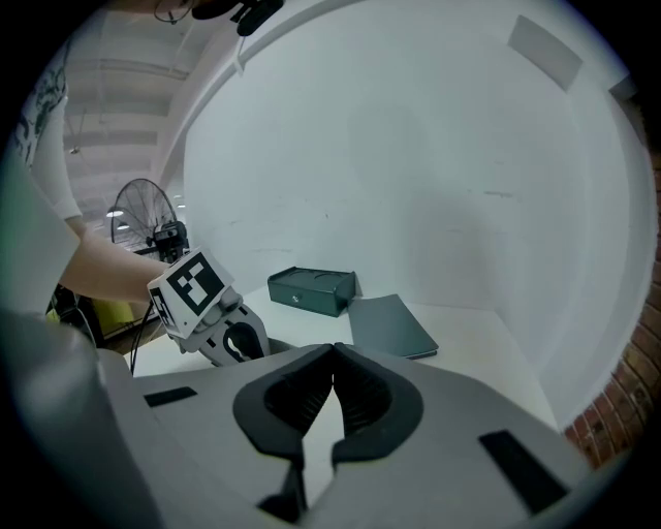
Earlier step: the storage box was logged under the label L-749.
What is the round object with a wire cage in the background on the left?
It is a fan.
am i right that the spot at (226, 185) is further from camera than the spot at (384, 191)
yes
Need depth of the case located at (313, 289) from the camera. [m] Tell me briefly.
That's 0.408 m.
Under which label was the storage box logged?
L-749
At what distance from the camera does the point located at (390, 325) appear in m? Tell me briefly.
The depth is 0.326 m.
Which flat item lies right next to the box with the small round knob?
A flat, dark grey-green rectangular panel lies next to it.
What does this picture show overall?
A wide-angle view over a gripper's black fingers shows a white table against a white wall with a dark green box and a flat dark panel on it, while a person's arm reaches in beside another device with a patterned marker.
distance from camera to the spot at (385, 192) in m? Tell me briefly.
The spot at (385, 192) sits about 0.395 m away.
